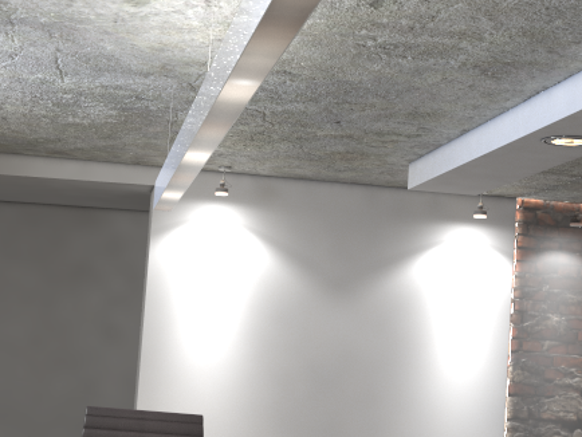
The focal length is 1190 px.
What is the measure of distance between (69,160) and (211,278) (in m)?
1.08

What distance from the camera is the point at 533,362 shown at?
6.83m

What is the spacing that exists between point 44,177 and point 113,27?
301cm

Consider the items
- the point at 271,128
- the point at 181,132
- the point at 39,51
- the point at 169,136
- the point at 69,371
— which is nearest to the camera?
the point at 181,132

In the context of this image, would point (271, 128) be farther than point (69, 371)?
No

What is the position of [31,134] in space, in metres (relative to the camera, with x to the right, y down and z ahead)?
(-1.36, -0.44, 6.17)

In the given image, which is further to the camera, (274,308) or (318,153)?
(274,308)

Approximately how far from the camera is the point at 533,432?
22.1 ft

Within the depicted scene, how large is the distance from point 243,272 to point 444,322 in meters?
1.24

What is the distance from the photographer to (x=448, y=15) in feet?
12.0

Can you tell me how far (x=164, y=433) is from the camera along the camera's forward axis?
465 cm

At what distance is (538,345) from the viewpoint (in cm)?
678

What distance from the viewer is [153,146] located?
20.7 ft

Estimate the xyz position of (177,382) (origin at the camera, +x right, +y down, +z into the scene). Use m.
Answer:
(-0.66, 0.95, 6.86)

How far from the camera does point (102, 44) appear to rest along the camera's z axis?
4.22m

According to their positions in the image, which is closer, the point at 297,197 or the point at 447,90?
the point at 447,90

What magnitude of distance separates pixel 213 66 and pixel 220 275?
4.37 metres

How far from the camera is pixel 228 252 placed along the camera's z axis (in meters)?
6.99

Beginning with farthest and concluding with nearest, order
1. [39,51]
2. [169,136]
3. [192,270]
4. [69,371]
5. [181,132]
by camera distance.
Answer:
[69,371] → [192,270] → [169,136] → [39,51] → [181,132]

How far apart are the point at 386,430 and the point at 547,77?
3231mm

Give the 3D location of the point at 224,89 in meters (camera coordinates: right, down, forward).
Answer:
(-0.14, -0.27, 2.44)

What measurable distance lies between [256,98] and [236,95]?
2.48 metres

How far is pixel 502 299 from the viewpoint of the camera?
285 inches
